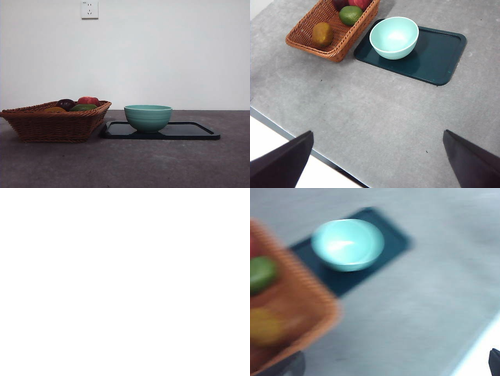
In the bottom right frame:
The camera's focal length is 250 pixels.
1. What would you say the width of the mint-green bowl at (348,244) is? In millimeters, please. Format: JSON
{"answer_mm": 164}
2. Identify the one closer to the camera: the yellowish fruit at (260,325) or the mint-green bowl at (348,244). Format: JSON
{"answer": "yellowish fruit"}
